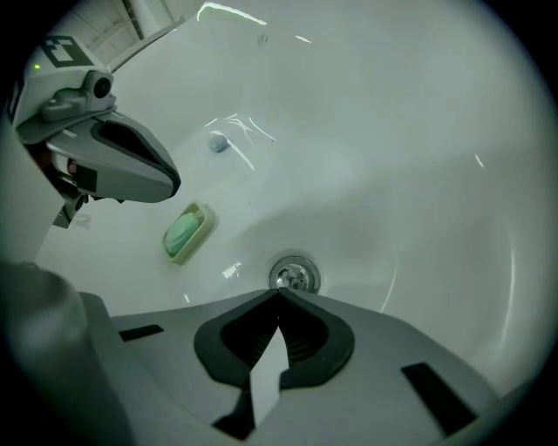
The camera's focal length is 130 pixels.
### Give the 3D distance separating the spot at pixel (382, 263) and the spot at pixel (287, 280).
~124 mm

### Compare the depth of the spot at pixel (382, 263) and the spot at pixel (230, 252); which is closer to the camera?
Closer: the spot at pixel (382, 263)

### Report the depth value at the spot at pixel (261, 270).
Depth: 178 mm.

